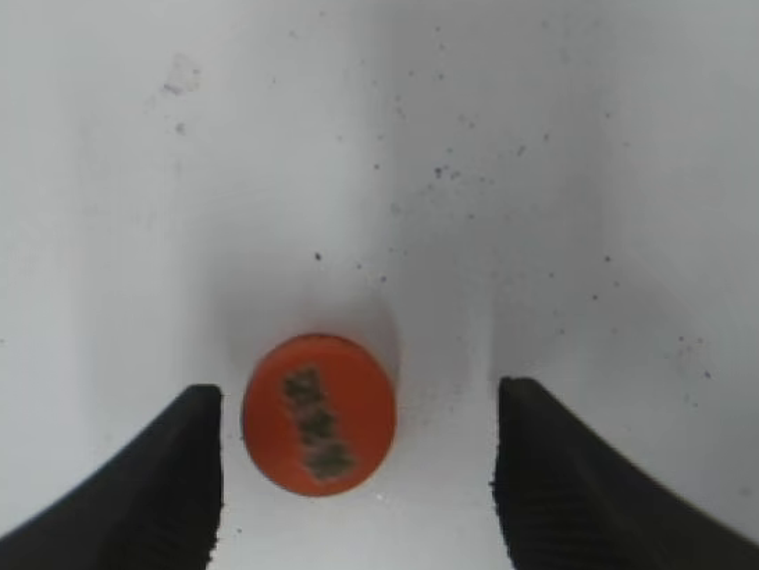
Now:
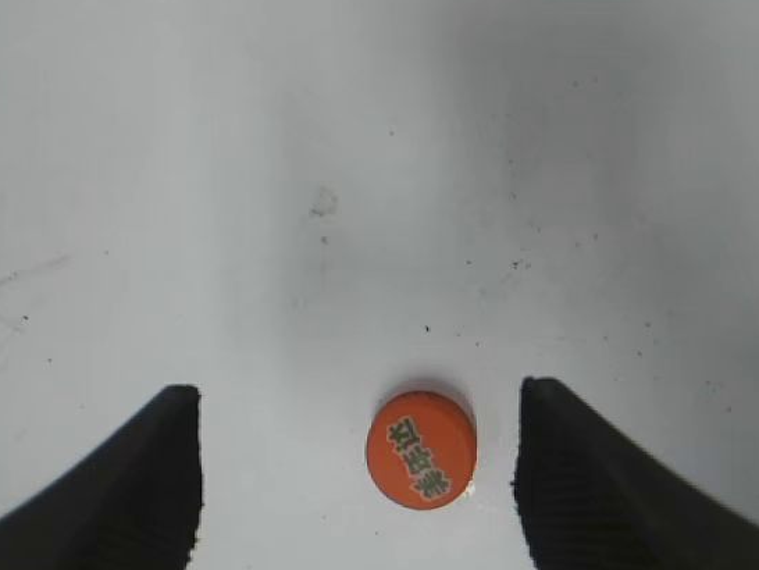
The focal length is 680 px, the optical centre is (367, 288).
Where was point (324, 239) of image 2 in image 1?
[180, 126]
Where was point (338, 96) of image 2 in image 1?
out of view
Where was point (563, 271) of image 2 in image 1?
[499, 180]
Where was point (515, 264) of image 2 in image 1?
[438, 171]
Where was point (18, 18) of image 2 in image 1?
out of view
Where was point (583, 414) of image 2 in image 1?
on the gripper
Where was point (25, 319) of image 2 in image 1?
out of view
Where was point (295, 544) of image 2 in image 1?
hidden
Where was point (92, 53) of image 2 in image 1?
out of view
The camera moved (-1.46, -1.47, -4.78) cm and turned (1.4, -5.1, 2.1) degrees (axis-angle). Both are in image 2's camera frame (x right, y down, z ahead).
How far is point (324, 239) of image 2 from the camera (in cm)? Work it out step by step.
In image 1: (180, 126)
Lens distortion: small
Corrected for the turn = (180, 126) rotated by (-1.4, 5.1, -2.1) degrees = (239, 152)
Parallax in y = 152 - 239 = -87 px
Pixels from centre = 152 - 288 = -136 px
Depth = (focal length · move down - pixels from centre · move ahead) / parallax = (680 · (-1.47) - (-136) · (-4.78)) / (-87) = (-999.6 - 650.08) / (-87) = -1649.68 / (-87) = 19.0 cm
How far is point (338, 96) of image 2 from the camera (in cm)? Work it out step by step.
In image 1: out of view, so can't triangulate
Estimated depth ≈ 18.6 cm
